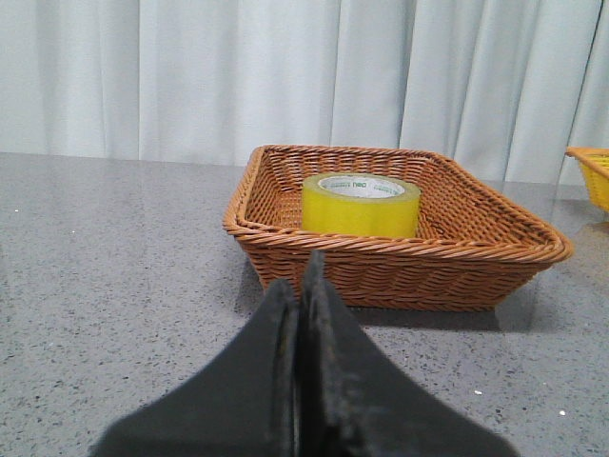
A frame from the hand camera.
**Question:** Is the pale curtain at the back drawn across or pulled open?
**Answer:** The curtain is drawn across the back.

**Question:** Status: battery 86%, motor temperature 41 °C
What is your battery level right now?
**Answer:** 86%

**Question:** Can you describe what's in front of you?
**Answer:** I see a brown woven basket on a speckled grey surface, with a yellow object that looks like a roll of tape inside it. Part of another yellow item shows at the right edge, and a pale curtain hangs behind. The dark tip of my gripper is at the bottom of the view.

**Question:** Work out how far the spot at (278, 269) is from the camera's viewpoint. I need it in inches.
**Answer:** Estimated at 12.5 inches.

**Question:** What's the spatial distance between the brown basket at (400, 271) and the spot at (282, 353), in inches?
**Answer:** The distance is about 9.4 inches.

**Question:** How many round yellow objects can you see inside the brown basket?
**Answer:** There is one round yellow object inside the brown basket.

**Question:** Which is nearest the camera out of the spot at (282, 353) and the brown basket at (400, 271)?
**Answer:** Pretty sure it's the spot at (282, 353).

